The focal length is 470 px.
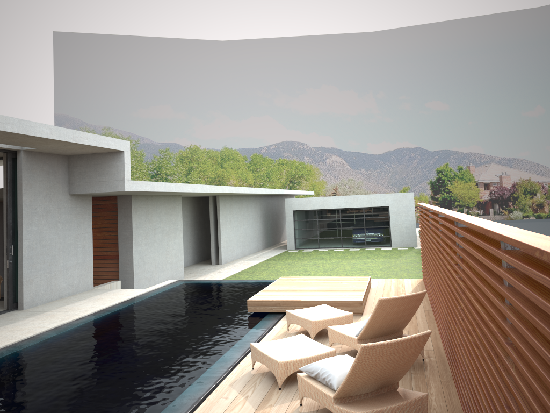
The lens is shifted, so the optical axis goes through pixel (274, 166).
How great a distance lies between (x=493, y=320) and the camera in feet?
8.59

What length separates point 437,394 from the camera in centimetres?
460

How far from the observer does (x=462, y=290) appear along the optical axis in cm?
389

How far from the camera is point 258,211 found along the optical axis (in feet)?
85.8

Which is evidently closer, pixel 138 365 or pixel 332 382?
pixel 332 382

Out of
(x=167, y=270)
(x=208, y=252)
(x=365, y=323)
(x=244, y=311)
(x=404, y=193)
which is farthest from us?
(x=404, y=193)

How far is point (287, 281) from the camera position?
33.1ft

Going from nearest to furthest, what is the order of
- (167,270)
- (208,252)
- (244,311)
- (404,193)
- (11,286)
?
1. (244,311)
2. (11,286)
3. (167,270)
4. (208,252)
5. (404,193)

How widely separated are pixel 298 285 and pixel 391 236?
52.4 ft

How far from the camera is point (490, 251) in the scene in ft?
7.89

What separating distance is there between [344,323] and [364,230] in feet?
61.2

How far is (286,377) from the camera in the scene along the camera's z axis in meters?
4.93

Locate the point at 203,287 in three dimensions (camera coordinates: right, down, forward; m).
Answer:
(-1.69, 2.87, 11.24)

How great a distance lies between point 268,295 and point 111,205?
7.44 meters

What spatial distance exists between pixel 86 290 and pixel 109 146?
381 centimetres

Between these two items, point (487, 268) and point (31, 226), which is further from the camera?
point (31, 226)

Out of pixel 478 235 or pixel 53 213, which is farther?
pixel 53 213

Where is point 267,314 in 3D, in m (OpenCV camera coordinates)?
(-0.13, 2.57, 8.24)

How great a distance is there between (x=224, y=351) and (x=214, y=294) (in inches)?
163

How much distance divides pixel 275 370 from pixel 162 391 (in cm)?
123

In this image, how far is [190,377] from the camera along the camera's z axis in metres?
5.40

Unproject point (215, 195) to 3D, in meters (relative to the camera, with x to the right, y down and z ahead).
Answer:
(-2.61, 1.26, 20.69)

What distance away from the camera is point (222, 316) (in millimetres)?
8284
